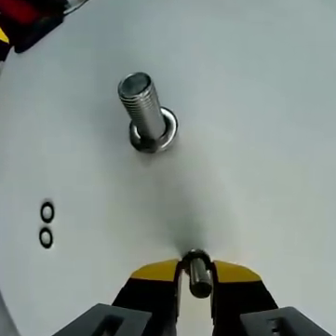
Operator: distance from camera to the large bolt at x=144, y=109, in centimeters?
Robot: 10.3cm
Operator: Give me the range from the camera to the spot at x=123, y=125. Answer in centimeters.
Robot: 16.5cm
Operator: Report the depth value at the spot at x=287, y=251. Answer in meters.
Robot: 0.120m
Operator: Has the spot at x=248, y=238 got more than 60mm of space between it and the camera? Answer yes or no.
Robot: yes
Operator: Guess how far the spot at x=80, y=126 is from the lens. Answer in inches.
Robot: 6.8in
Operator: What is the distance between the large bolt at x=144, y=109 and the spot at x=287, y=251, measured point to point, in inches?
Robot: 5.5in
